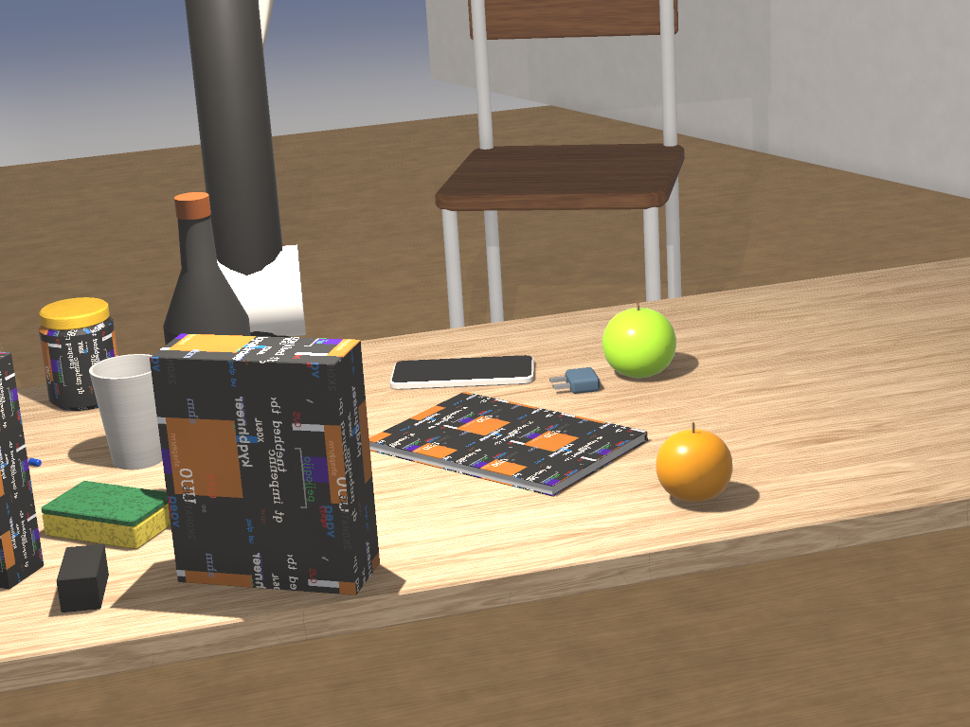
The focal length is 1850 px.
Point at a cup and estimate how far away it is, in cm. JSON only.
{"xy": [128, 410], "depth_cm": 179.2}
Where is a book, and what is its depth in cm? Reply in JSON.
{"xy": [508, 442], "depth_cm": 179.8}
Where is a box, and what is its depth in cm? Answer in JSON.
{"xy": [267, 461], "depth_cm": 150.6}
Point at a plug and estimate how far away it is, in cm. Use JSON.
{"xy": [578, 381], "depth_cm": 194.1}
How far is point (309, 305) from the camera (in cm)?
441.1
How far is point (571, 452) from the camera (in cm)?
176.3
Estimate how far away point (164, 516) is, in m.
1.672
